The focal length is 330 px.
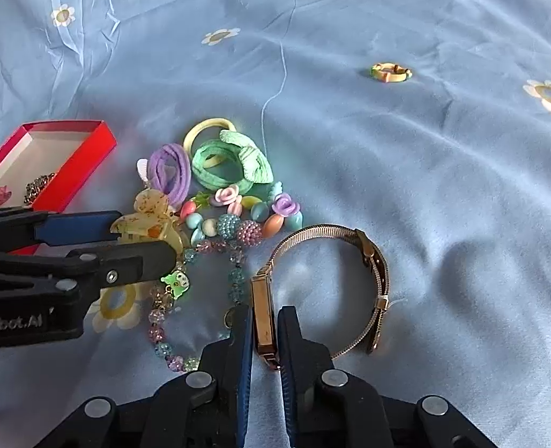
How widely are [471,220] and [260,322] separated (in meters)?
0.102

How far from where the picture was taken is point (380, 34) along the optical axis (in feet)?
0.845

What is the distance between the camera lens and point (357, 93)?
20.1 centimetres

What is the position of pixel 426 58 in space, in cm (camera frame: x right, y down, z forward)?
(12.3, -13.4, 22.3)

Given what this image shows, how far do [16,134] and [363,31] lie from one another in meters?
0.439

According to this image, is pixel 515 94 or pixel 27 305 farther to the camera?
pixel 515 94

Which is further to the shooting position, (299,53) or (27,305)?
(299,53)

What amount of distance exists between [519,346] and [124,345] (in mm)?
178

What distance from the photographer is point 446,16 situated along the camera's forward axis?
0.254 metres

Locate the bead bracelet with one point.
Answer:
(233,233)

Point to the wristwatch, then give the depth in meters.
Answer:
[262, 318], 0.116 meters

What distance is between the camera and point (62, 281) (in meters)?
0.093

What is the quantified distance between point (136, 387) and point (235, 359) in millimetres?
77

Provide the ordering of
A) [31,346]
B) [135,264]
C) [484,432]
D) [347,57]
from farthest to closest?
1. [347,57]
2. [31,346]
3. [135,264]
4. [484,432]

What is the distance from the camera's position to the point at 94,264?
0.110 meters

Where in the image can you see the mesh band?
(362, 249)

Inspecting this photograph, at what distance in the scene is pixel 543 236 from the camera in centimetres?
11.4

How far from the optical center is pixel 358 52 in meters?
0.246

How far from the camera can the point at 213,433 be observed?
0.201 feet

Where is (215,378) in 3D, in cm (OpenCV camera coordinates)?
(-1.5, 3.9, 7.6)
